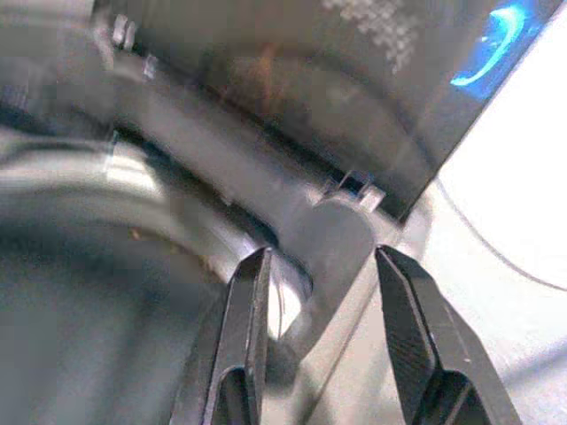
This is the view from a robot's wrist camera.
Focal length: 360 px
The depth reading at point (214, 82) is 41.2 cm.
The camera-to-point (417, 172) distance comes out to 33.2 cm.
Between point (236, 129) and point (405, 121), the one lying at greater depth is point (236, 129).
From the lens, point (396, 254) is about 10.3 cm away.
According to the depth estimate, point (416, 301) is 8.3 cm from the camera.
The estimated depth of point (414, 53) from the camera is 30.2 cm.
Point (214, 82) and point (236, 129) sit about 6.7 cm from each other.
